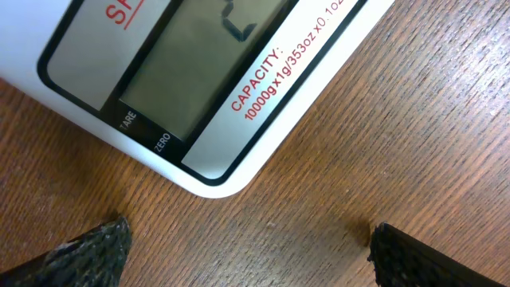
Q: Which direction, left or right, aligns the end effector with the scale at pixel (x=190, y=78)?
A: left
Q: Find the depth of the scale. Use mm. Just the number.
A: 68
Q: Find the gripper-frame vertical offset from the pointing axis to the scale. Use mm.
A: 58 up
